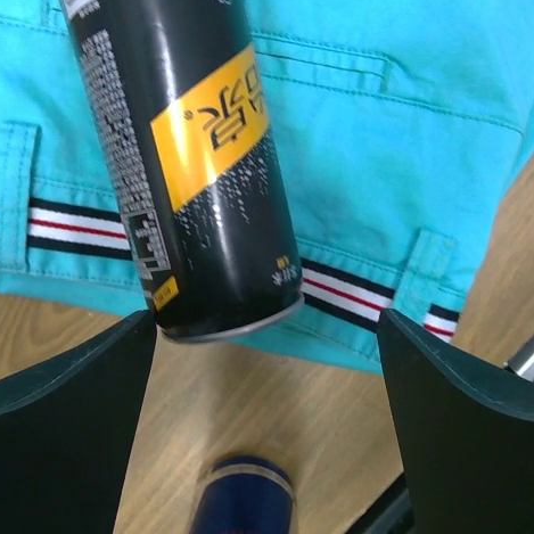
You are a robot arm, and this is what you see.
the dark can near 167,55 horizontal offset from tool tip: left by 2.6 cm
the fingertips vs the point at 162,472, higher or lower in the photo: higher
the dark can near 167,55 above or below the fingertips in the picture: above
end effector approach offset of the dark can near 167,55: 4.3 cm
